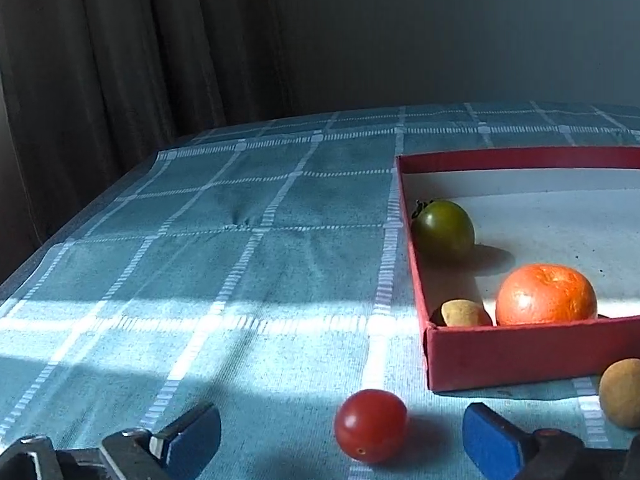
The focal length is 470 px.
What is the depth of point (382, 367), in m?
0.20
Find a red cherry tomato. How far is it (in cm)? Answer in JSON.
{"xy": [371, 434], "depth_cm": 14.7}
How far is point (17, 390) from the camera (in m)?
0.20
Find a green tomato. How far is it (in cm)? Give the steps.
Location: (443, 229)
Edges: (442, 199), (442, 263)
Apparent size = 263 - 199 = 64 px
Actual size ~ 3.4 cm
Distance from the camera = focal length * actual size / apparent size = 470 * 3.4 / 64 = 25.0 cm
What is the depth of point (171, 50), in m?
0.81
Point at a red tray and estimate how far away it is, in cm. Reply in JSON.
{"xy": [635, 346], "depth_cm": 15.9}
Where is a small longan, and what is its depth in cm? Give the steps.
Location: (461, 313)
Edges: (437, 313), (487, 313)
Apparent size = 487 - 437 = 50 px
Actual size ~ 2.0 cm
Distance from the camera = focal length * actual size / apparent size = 470 * 2.0 / 50 = 18.8 cm
